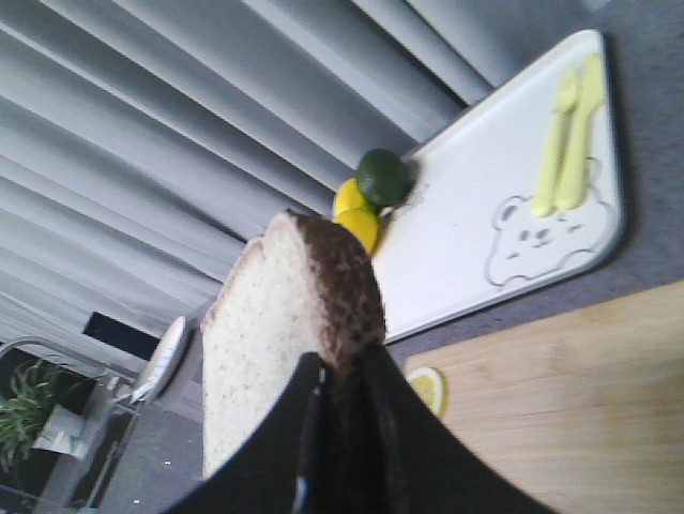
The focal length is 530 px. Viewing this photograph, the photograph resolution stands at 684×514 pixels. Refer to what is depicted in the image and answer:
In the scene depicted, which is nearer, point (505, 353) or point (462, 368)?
point (505, 353)

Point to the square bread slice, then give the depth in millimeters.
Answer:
[277, 332], 138 millimeters

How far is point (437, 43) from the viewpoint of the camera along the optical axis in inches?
22.94

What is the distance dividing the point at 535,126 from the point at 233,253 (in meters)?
0.713

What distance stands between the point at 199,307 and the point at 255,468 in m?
1.334

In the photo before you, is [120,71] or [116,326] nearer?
[120,71]

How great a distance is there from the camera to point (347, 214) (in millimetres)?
633

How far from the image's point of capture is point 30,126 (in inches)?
35.56

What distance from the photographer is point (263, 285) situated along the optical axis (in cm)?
15.1

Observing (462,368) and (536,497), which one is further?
(462,368)

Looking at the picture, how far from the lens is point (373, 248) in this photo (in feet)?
2.139

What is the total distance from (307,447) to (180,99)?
802 mm

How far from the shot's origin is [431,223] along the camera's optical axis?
0.566m

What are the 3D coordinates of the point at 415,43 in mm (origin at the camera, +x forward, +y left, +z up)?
(584, -82, 237)

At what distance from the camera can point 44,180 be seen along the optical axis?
1.028m

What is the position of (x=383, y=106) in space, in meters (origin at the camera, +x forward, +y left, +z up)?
(0.675, -0.054, 0.193)

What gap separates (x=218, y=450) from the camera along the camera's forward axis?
0.186 metres

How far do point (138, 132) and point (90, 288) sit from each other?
74.7 cm
